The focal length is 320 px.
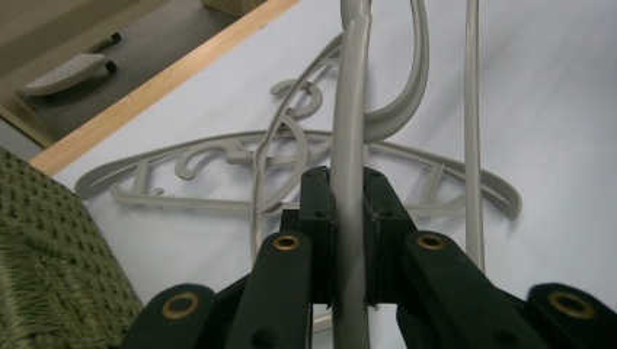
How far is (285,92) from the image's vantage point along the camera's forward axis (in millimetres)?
389

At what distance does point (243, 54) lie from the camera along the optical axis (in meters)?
0.46

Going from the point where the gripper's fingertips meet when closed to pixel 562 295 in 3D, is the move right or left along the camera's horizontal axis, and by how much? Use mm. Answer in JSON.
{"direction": "right", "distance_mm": 36}

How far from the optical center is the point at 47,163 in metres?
0.41

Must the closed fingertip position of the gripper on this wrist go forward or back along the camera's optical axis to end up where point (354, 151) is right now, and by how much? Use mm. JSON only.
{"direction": "back", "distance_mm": 20}

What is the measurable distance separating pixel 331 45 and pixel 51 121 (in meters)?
1.68

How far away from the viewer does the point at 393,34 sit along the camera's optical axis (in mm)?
419

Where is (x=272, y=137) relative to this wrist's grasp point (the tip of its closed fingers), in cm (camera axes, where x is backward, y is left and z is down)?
(-21.2, 4.6, -4.4)

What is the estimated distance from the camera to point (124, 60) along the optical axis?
171.2 cm

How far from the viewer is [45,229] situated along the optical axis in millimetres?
228

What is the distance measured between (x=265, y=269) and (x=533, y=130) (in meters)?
0.32

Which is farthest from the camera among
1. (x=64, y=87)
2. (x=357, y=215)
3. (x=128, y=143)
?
(x=64, y=87)

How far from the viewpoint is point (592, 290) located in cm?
21.1

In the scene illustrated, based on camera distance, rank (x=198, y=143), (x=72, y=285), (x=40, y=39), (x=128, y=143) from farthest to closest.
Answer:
1. (x=40, y=39)
2. (x=128, y=143)
3. (x=198, y=143)
4. (x=72, y=285)

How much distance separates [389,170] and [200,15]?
1.97 m

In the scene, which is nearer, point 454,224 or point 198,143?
point 454,224

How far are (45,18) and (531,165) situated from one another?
4.820 ft

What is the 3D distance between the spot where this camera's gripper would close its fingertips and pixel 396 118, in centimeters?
4.8

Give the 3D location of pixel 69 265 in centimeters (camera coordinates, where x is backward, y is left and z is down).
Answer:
(-21.6, 16.5, 6.4)

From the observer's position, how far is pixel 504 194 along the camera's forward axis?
9.80 inches

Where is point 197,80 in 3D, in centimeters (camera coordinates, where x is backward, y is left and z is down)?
(-43.7, 15.3, -12.9)

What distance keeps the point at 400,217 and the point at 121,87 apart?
181.0cm

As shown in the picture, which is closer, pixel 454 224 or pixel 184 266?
pixel 454 224

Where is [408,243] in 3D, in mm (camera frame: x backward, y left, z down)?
(-71, -23, 16)

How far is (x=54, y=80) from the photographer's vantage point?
4.928 feet

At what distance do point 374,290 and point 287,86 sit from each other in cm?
33.8

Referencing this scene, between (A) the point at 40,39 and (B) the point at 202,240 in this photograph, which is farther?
(A) the point at 40,39
